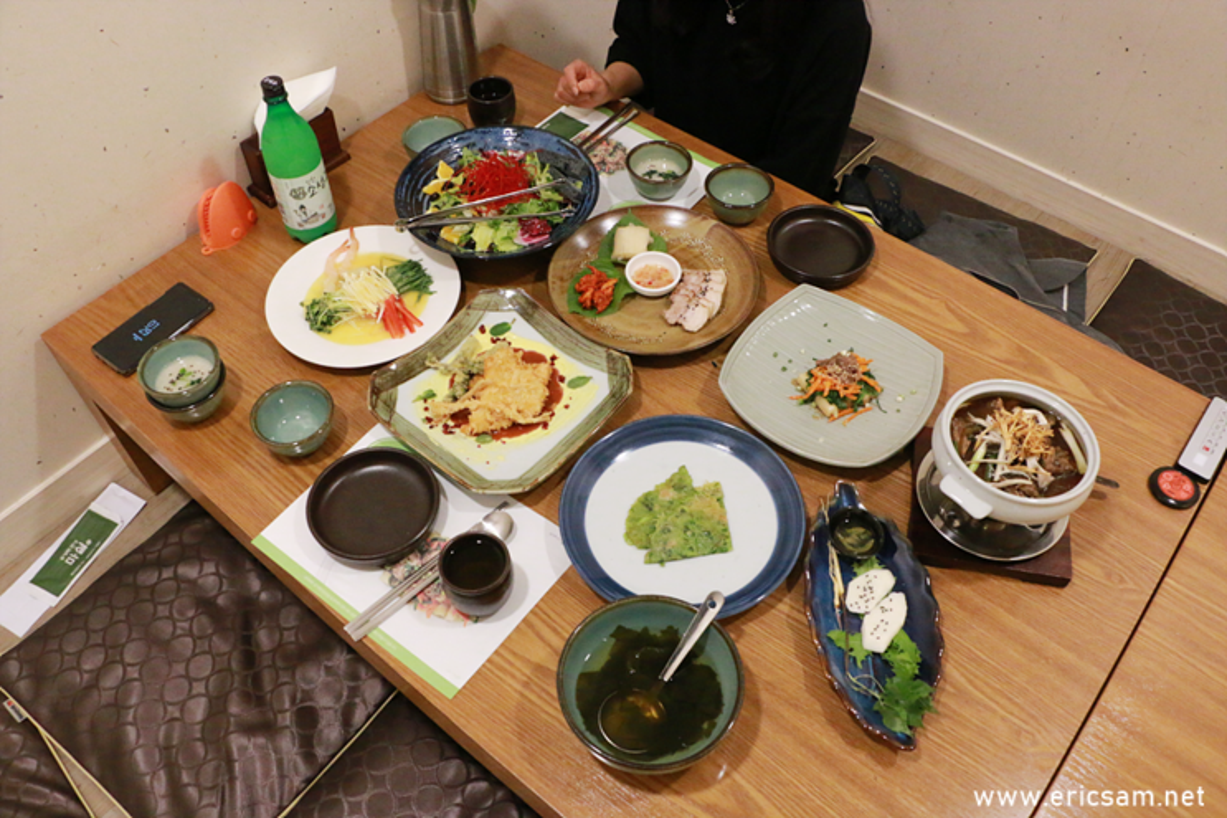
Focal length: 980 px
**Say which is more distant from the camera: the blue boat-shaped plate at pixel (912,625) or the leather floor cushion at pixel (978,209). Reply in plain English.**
The leather floor cushion is farther.

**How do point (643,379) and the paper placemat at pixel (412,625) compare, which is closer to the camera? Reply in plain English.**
Should be the paper placemat at pixel (412,625).

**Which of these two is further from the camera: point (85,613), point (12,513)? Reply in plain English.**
That's point (12,513).

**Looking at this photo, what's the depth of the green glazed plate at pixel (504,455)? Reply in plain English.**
It's 102.6 centimeters away.

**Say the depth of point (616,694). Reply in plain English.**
Around 86.5 centimeters.

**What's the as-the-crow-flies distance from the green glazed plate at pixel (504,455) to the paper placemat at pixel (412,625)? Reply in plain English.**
About 19.6 centimeters.

